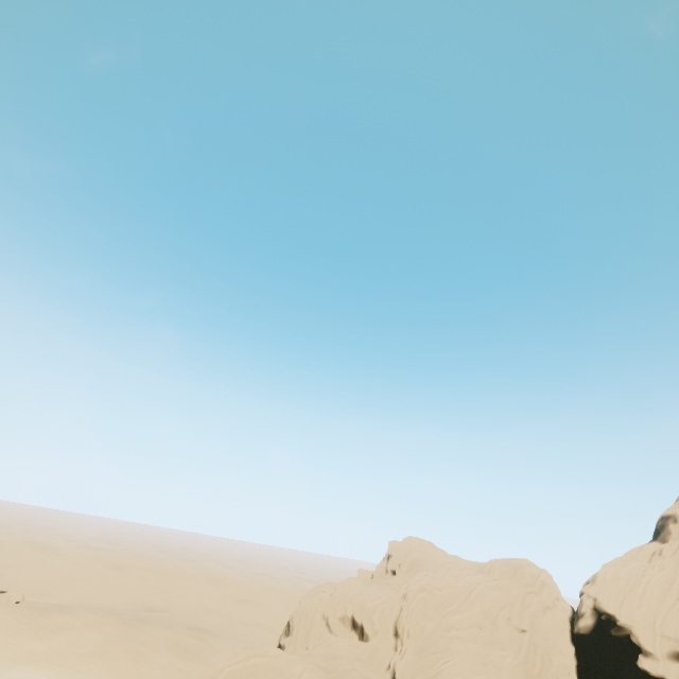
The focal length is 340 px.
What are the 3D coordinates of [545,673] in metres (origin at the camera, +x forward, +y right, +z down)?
(38.25, 23.25, 37.59)

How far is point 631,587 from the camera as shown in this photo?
125 feet

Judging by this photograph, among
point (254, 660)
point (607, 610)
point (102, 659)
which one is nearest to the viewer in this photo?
point (254, 660)

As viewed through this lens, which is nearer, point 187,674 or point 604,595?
point 604,595

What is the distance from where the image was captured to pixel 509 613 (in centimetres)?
4366

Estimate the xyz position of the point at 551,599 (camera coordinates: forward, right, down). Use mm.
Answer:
(44312, 27626, 33996)

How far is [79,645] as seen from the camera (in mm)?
50906

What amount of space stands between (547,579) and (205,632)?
75.2 metres

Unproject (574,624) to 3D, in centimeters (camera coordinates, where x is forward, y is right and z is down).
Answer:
(4125, 2855, 3461)

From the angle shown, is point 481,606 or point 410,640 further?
point 481,606

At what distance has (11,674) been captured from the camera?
42281mm

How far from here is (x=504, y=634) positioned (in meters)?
42.1

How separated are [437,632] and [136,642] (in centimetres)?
5199

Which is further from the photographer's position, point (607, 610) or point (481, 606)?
point (481, 606)

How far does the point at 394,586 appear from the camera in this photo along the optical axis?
168 ft

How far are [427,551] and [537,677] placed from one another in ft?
70.4

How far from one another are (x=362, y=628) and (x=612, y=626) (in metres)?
29.0

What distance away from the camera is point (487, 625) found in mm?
41906

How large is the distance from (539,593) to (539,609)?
2.44 metres

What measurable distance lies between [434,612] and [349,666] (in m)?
11.9

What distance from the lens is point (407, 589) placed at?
46.2m

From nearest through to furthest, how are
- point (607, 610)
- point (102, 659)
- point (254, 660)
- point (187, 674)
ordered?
1. point (254, 660)
2. point (607, 610)
3. point (102, 659)
4. point (187, 674)

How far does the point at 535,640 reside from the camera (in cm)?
4069
